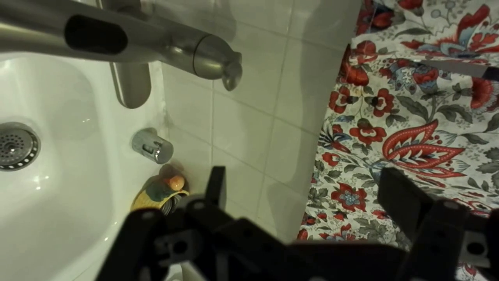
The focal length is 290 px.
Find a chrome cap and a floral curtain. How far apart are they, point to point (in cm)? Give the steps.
Chrome cap: at (152, 146), depth ≈ 48.1 cm
Floral curtain: at (366, 134), depth ≈ 25.2 cm
Difference in the image plane ≈ 26.8 cm
Depth difference = 48.1 - 25.2 = 22.9 cm
Straight-line distance = √(difference in the image plane² + depth difference²) = √(26.8² + 22.9²) = 35.3 cm
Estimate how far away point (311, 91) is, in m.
0.349
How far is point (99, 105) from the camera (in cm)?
42.8
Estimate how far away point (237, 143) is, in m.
0.470
